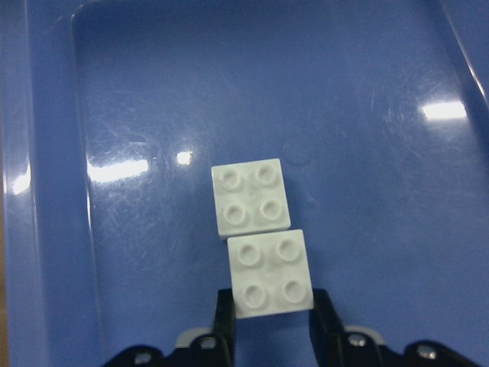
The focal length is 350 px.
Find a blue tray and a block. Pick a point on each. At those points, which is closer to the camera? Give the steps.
Blue tray: pixel (361, 92), depth ~ 19.3 cm
Block: pixel (270, 278), depth ~ 14.3 cm
Compare the depths: 14.3 < 19.3
Answer: block
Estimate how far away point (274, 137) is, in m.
0.185
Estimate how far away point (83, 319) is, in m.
0.154
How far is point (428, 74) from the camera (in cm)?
19.6
